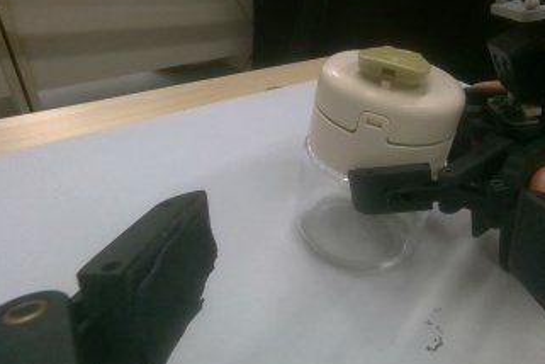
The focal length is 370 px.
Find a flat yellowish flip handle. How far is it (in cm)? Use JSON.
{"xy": [391, 62], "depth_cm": 16.4}
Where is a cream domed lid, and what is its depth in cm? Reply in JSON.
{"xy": [386, 109], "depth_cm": 16.7}
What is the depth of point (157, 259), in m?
0.07
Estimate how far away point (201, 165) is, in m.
0.29
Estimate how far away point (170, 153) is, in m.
0.30
